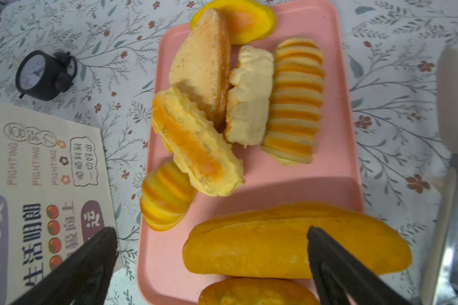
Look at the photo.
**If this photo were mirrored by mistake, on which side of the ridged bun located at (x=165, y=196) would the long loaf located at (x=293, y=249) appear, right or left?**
left

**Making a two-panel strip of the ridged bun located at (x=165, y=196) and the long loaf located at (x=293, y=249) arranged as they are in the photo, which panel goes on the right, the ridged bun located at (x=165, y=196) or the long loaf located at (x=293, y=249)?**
the long loaf

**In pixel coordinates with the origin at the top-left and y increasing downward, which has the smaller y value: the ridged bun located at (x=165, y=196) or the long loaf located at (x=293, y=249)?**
the ridged bun

